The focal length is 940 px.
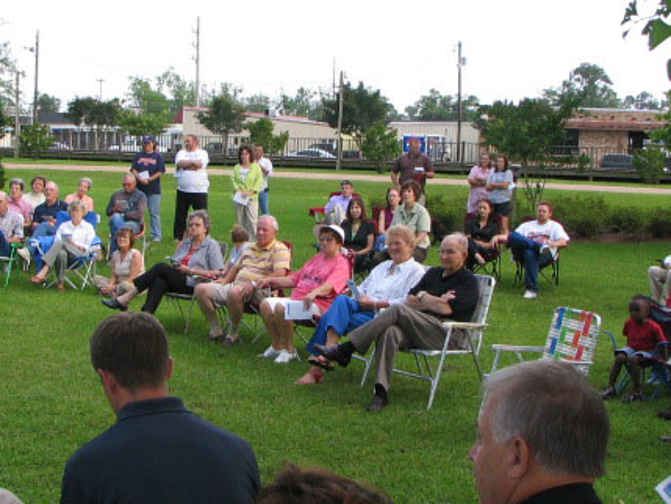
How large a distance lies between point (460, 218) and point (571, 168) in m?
20.1

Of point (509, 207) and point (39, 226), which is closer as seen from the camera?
point (39, 226)

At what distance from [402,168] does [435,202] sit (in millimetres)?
3337

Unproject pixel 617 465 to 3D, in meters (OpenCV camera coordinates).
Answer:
(1.62, 1.23, 5.54)

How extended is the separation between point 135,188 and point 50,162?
2602cm

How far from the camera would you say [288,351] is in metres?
8.17

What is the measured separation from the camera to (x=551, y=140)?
61.9 feet

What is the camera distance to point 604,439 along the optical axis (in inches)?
84.5

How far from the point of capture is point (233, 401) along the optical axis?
6687 millimetres

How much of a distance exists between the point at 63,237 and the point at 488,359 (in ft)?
18.7

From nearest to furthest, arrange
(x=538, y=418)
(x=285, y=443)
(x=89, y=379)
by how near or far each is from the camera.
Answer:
(x=538, y=418) → (x=285, y=443) → (x=89, y=379)

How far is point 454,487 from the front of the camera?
5054mm

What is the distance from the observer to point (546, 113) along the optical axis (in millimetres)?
18686

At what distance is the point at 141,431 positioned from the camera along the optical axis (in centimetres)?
266

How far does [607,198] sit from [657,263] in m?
12.5

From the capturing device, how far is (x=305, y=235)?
56.1 ft

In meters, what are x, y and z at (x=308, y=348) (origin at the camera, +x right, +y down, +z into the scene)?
(-0.21, 0.76, 7.48)

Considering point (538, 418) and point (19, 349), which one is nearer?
point (538, 418)

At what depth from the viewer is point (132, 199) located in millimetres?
13679

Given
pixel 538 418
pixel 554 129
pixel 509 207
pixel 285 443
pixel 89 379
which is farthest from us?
pixel 554 129

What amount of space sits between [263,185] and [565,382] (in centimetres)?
1358

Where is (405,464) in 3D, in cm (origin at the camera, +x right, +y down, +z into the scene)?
(40, 121, 545)
